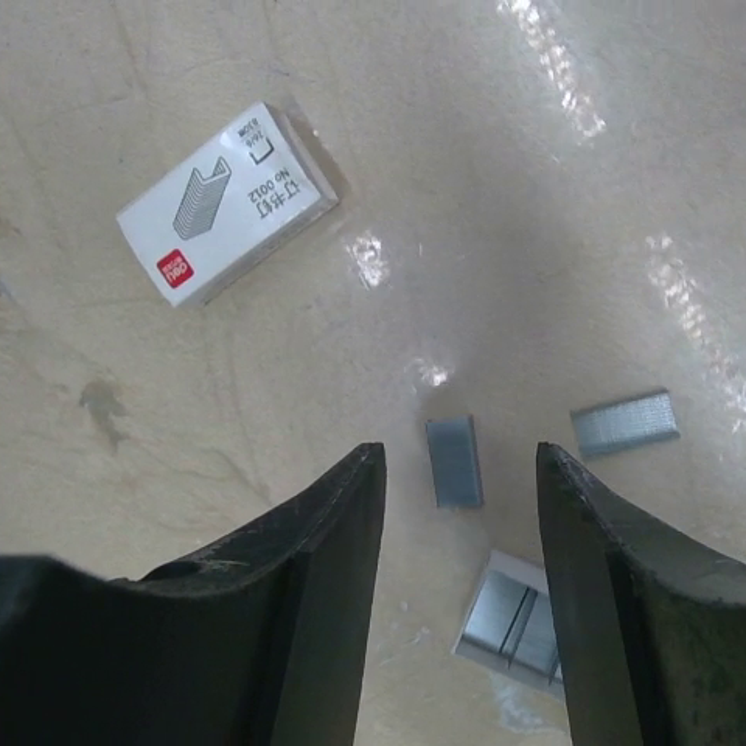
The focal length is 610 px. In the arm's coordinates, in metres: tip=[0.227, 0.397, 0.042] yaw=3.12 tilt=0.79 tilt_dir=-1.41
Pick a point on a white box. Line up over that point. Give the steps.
White box: at (250, 190)
Where the gripper would land: (475, 436)
Error right in the image ≈ -0.057 m
Error up in the image ≈ 0.067 m
Image right, in the arm's axes = (cos(yaw), sin(yaw)) = (cos(3.12), sin(3.12)) = (-1.000, 0.022)
Image up, in the arm's axes = (-sin(yaw), cos(yaw)) = (-0.022, -1.000)
Move = error right · image right + error up · image up = -0.057 · (-1.000, 0.022) + 0.067 · (-0.022, -1.000) = (0.056, -0.068) m
New position = tip + move = (0.227, 0.397) + (0.056, -0.068) = (0.283, 0.329) m
Length of the move = √(0.056² + (-0.068)²) = 0.088 m
Lined up before the move (within 0.02 m)? 0.088 ≥ 0.02, so no
